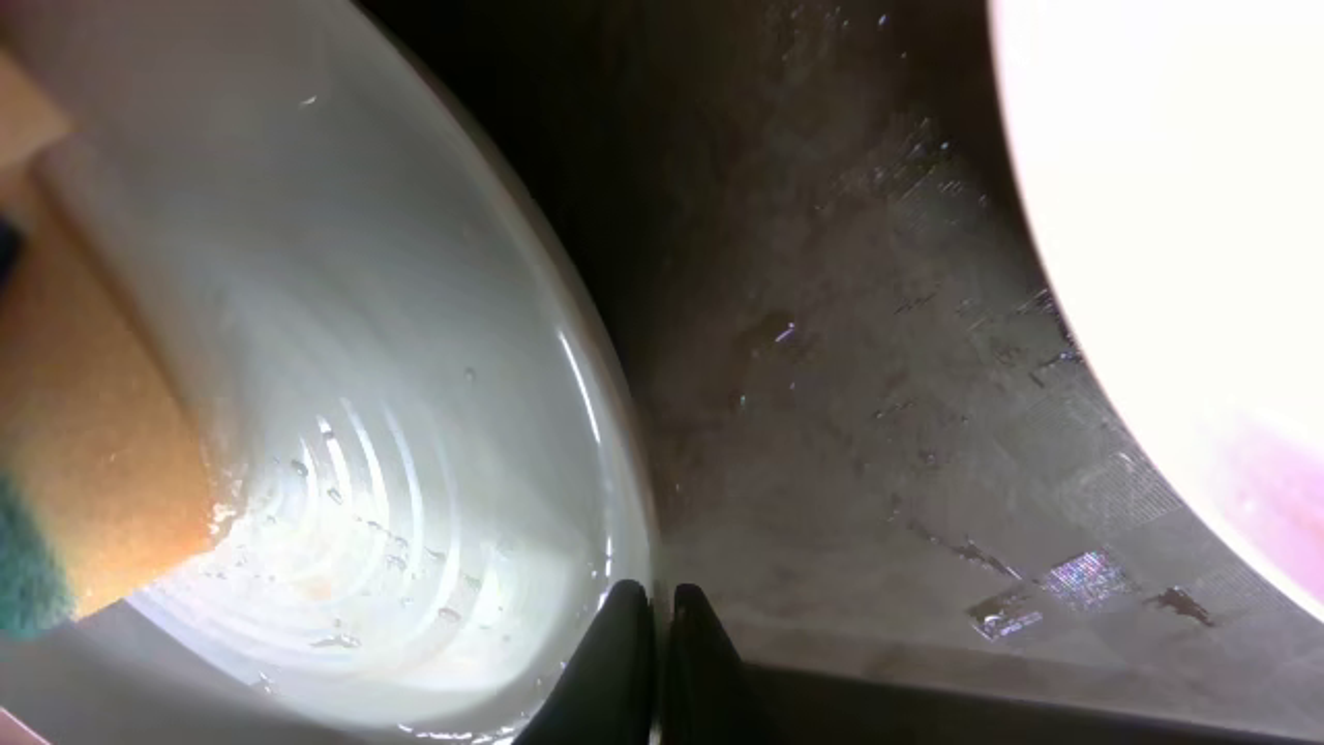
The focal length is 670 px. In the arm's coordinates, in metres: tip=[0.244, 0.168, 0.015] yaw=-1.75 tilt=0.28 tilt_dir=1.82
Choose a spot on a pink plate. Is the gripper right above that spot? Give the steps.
Pink plate: pixel (1190, 226)
Where the gripper would land: (688, 514)
Gap right in the image ≈ 0.049 m
Gap up in the image ≈ 0.058 m
Image right, in the arm's axes = (cos(yaw), sin(yaw)) = (cos(-1.75), sin(-1.75)) = (-0.178, -0.984)
Image up, in the arm's axes = (-sin(yaw), cos(yaw)) = (0.984, -0.178)
Move = gap right × image right + gap up × image up = 0.049 × (-0.178, -0.984) + 0.058 × (0.984, -0.178) = (0.048, -0.059) m
Goal = tip + move = (0.244, 0.168) + (0.048, -0.059) = (0.292, 0.109) m
Distance to move = √(0.048² + (-0.059)²) = 0.076 m
Lined up (within 0.02 m)? 0.076 ≥ 0.02, so no
